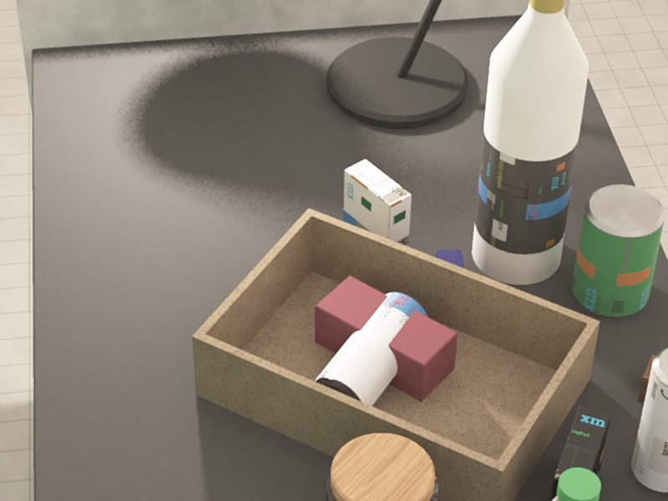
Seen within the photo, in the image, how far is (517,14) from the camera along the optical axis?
1910mm

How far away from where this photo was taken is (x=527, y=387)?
1.459 m

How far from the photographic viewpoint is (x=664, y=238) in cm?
252.9

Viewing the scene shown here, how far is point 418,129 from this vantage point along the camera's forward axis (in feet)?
5.724

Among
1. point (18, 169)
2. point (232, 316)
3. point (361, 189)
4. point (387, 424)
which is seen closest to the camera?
point (387, 424)

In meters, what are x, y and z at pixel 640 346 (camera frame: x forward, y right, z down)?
(1.503, 0.287, 0.090)

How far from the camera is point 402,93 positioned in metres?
1.761

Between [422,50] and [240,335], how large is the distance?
0.502 meters

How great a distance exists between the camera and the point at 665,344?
1505mm

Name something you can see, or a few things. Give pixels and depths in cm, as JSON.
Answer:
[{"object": "can", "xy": [617, 250], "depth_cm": 147.0}, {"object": "box", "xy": [584, 443], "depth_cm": 131.9}]

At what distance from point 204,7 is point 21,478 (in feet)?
2.351

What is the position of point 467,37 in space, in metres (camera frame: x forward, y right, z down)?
(1.875, 0.156, -0.250)

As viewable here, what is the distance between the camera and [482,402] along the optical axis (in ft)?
4.735

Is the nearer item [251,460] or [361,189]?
[251,460]

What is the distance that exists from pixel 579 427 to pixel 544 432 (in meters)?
0.051

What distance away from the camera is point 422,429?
1.323 m

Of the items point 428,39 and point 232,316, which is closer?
point 232,316

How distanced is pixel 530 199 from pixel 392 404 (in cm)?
23.2
